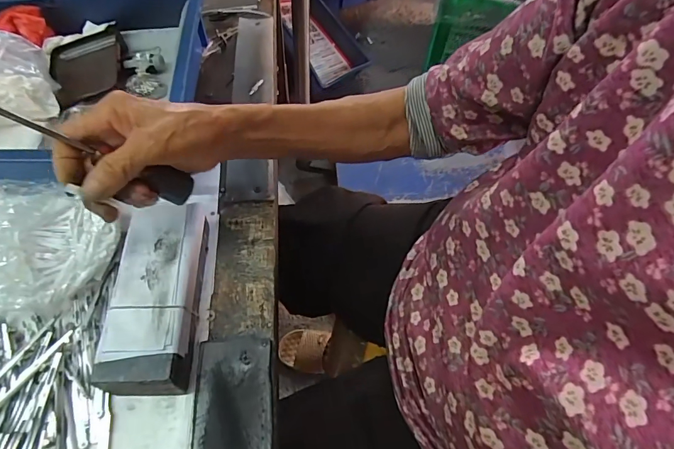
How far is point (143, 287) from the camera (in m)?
0.311
